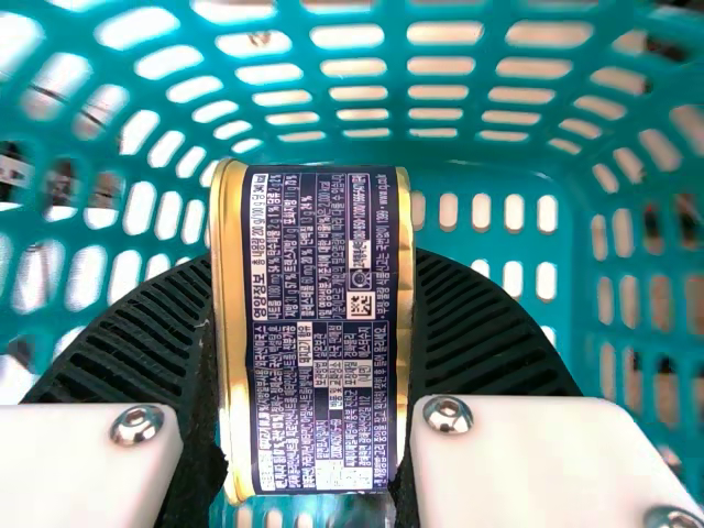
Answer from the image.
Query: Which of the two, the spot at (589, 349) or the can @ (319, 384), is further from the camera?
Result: spot at (589, 349)
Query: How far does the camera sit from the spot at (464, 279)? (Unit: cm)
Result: 11.5
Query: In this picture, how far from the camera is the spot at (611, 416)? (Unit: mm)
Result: 68
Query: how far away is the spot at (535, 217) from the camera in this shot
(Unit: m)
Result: 0.230
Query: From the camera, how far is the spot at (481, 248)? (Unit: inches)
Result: 9.2
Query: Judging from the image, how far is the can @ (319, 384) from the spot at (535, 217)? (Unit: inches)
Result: 6.7
